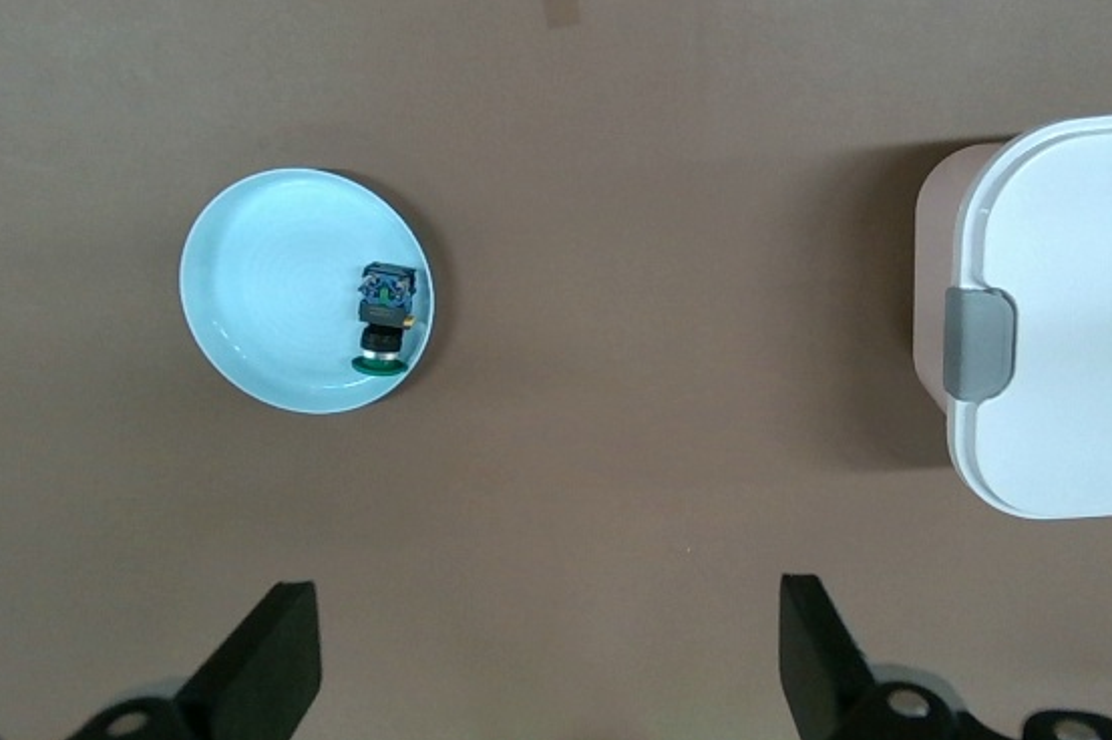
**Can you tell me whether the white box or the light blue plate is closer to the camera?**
The white box

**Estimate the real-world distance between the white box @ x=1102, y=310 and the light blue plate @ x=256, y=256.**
554 millimetres

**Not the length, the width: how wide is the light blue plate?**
187 millimetres

